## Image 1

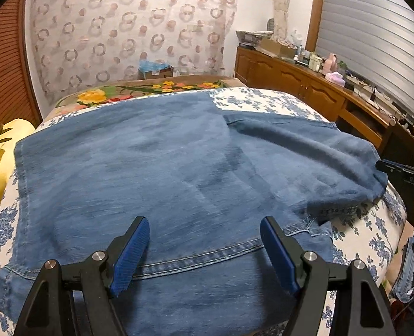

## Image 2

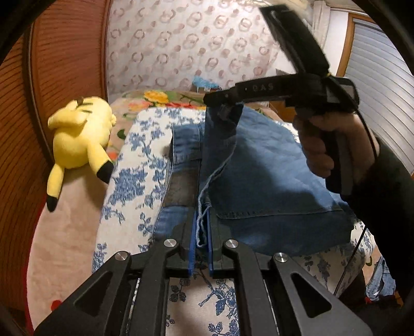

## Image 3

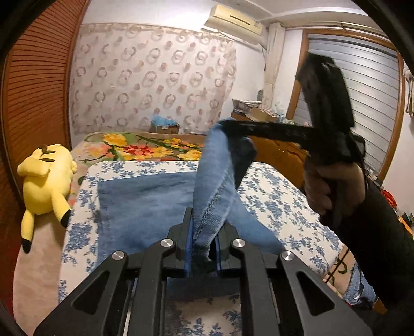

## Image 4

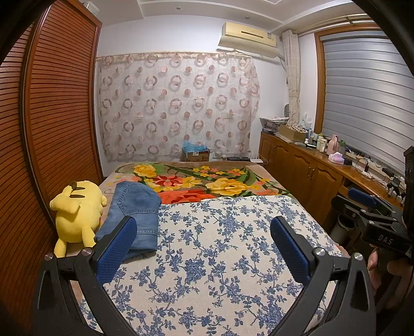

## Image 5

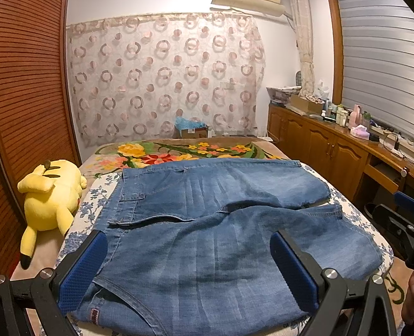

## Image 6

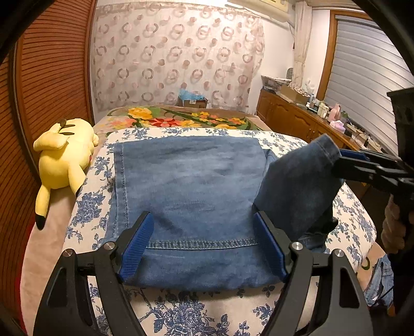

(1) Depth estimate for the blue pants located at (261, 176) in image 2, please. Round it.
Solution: 0.20 meters.
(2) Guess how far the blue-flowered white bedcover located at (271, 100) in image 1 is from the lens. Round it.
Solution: 0.41 meters.
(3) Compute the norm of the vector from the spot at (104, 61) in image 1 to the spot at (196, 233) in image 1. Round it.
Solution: Looks like 1.99 meters.
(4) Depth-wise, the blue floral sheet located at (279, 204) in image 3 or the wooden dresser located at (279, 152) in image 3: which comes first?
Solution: The blue floral sheet is the nearer one.
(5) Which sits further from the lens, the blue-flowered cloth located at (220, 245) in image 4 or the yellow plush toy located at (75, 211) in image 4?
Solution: The yellow plush toy, it's more distant.
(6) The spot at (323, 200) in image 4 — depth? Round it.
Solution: Somewhere near 1.15 meters.
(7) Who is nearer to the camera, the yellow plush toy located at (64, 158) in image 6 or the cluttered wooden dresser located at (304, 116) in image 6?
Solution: The yellow plush toy, by the look of it.
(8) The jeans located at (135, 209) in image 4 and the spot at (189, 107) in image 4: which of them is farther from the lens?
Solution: the spot at (189, 107) in image 4
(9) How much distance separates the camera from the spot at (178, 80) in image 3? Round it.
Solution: It's 1.75 meters away.
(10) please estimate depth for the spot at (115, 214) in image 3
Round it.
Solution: About 0.24 meters.
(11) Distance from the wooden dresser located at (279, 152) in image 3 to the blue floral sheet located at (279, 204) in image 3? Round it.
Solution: Looks like 1.29 meters.
